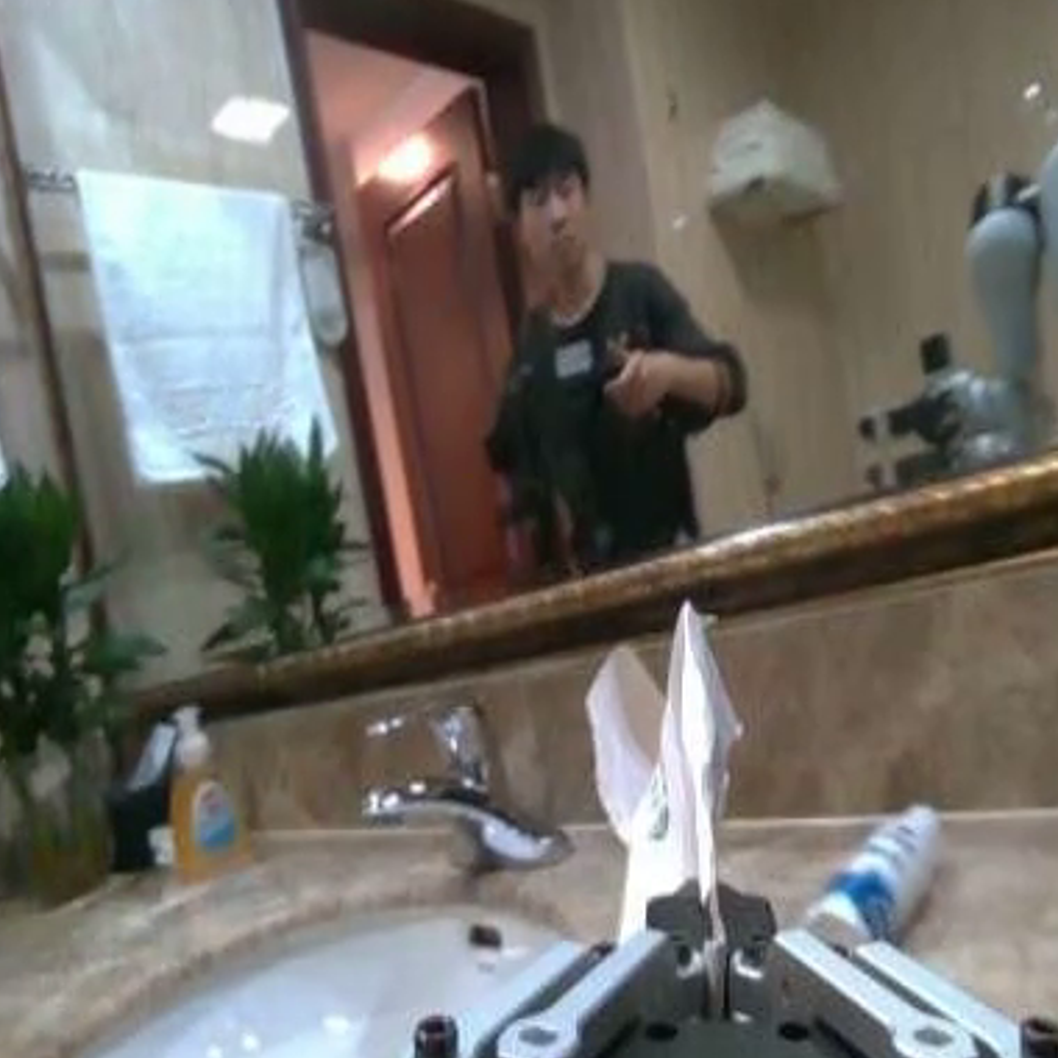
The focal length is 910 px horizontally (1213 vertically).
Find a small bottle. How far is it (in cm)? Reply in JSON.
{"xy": [870, 900], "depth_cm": 47.3}
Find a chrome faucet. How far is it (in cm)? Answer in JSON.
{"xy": [505, 842], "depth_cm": 81.1}
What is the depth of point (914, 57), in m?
2.807
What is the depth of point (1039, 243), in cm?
132.8
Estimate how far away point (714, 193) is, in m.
2.564
